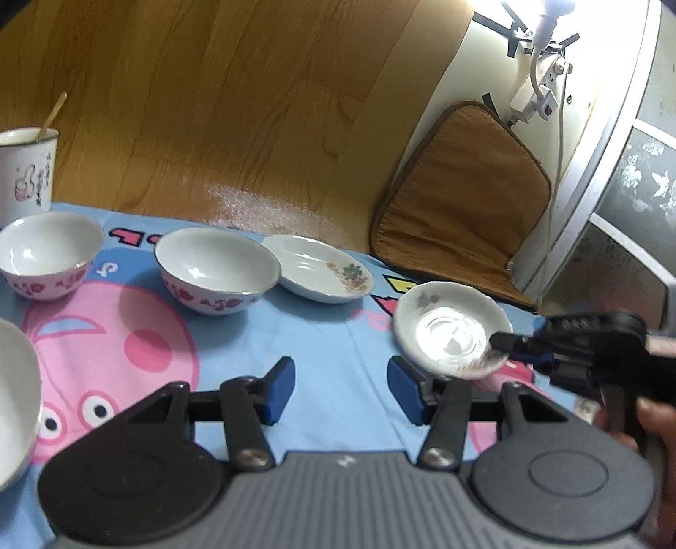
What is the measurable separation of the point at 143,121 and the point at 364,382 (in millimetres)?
371

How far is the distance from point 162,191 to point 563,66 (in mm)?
629

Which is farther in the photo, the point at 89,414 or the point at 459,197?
the point at 459,197

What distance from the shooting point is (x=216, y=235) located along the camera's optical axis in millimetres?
234

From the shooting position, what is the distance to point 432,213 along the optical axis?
1.585 feet

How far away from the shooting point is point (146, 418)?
0.226ft

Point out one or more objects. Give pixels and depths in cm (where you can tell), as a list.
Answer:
- small plate (452, 330): 28.5 cm
- flat plate (321, 273): 33.2 cm
- cartoon cloth (330, 380): 20.5 cm
- mug (26, 169)
- smaller bowl (49, 254)

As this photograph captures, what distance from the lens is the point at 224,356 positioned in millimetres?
185

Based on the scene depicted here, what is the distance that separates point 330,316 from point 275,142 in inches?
9.40

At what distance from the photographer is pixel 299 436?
159 millimetres

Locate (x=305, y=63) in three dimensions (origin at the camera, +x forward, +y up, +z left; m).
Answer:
(0.303, 0.272, 0.049)

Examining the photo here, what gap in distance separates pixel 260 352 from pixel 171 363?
0.061 m

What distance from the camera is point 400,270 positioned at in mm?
428

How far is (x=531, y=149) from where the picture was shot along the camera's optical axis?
489mm

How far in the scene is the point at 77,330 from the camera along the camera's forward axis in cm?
13.9

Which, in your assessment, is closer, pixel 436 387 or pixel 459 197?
pixel 436 387

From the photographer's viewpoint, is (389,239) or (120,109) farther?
(389,239)

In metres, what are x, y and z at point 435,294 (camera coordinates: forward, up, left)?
(0.302, -0.003, -0.088)
